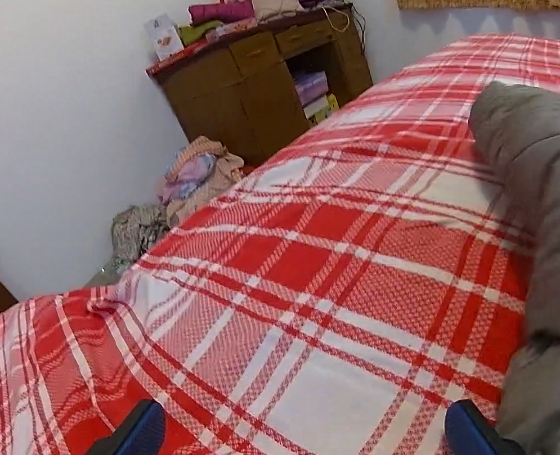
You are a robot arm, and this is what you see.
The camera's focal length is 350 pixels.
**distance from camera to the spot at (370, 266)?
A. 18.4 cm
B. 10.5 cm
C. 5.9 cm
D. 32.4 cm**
A. 18.4 cm

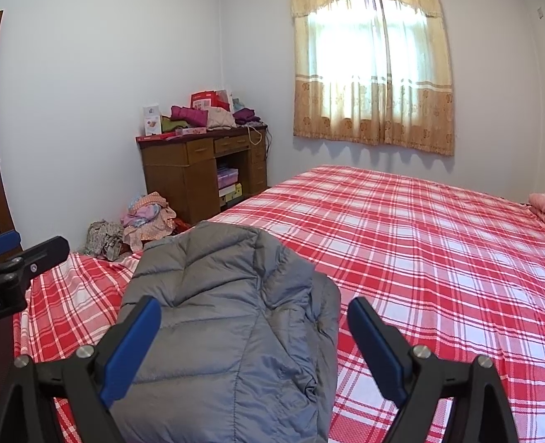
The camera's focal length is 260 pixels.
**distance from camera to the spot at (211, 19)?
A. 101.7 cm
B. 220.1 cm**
B. 220.1 cm

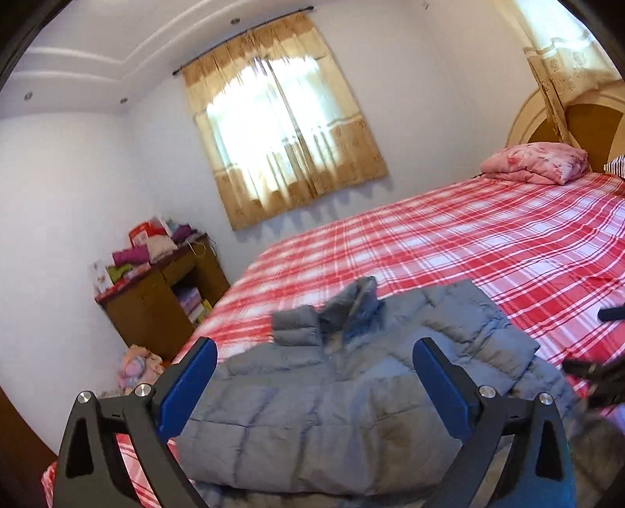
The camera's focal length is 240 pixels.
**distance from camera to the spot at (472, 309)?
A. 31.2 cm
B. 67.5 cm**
A. 31.2 cm

